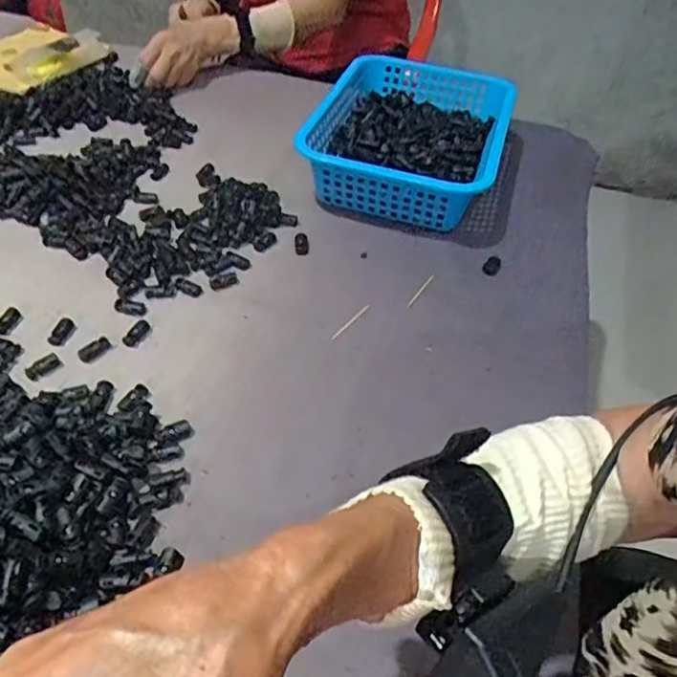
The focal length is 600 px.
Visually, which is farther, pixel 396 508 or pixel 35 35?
pixel 35 35

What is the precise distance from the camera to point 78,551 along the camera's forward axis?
0.39 meters

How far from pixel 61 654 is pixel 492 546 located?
0.530ft

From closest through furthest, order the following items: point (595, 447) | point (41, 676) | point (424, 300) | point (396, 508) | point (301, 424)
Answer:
point (41, 676) → point (396, 508) → point (595, 447) → point (301, 424) → point (424, 300)

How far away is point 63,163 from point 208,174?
0.531ft

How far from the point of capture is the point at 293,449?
47.4 centimetres

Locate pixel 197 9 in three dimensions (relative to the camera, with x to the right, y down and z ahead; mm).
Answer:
(-217, -507, 929)

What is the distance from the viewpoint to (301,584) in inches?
7.25

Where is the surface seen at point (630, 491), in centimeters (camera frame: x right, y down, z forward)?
(13.7, 7.2, 28.4)

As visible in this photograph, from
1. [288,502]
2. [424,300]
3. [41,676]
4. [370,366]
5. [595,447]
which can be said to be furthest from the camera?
[424,300]

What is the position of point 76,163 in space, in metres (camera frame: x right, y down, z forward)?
(-0.302, -0.202, 0.696)

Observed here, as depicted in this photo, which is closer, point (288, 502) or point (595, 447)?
point (595, 447)

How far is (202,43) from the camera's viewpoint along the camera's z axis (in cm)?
91.9

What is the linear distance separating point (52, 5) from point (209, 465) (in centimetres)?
123.0

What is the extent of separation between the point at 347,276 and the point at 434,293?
9.1cm

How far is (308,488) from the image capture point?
45.4cm

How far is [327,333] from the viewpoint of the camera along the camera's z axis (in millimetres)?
569

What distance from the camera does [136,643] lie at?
0.16 meters

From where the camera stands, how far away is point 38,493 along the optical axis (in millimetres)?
402

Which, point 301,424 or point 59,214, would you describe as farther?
point 59,214

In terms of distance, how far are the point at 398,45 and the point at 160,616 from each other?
1.19 meters

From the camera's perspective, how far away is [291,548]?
0.19m

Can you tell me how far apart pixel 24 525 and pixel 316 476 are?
0.648 feet
